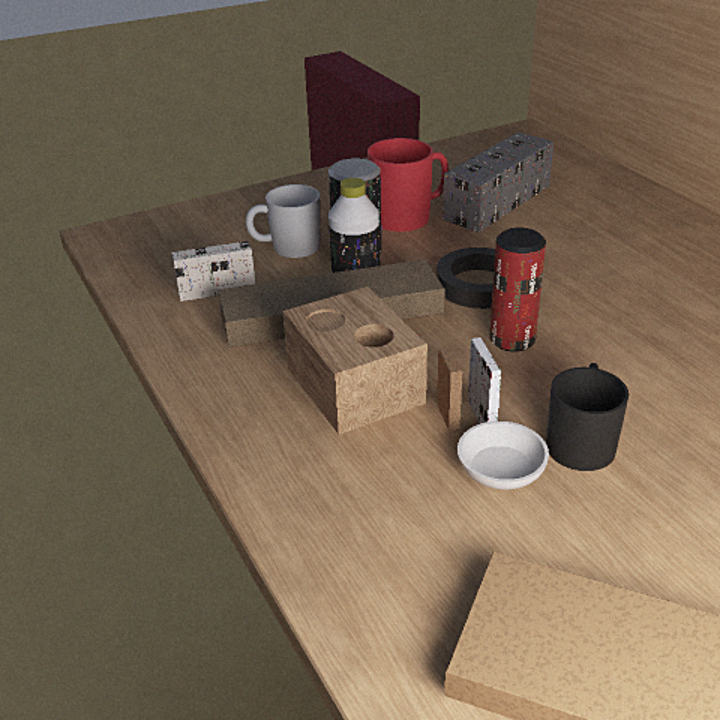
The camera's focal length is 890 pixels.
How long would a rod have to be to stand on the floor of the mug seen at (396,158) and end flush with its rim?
97 mm.

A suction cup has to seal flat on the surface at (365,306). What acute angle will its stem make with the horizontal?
90°.

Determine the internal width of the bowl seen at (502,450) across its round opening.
79 mm.

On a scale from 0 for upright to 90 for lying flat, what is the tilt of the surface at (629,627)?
90°.

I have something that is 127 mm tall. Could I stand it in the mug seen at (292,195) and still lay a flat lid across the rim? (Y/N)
N.

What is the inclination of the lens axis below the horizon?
36°.

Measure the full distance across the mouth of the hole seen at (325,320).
42 mm.

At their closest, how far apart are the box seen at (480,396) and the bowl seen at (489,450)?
5 mm.

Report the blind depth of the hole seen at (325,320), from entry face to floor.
3 mm.

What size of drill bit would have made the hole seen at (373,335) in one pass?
41 mm.

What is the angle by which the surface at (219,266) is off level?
90°.

